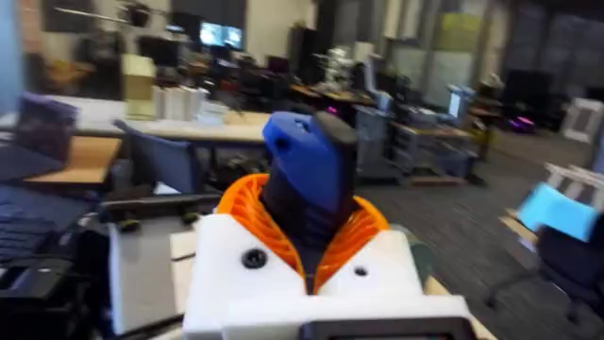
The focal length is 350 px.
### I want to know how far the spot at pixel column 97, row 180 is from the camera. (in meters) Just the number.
1.267

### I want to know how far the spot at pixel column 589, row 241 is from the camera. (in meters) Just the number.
1.662

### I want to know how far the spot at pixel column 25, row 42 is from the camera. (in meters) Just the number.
2.438

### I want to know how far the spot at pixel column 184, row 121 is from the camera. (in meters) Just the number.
2.155

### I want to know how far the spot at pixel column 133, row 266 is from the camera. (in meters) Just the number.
0.323

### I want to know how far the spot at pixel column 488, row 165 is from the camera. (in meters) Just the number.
6.117

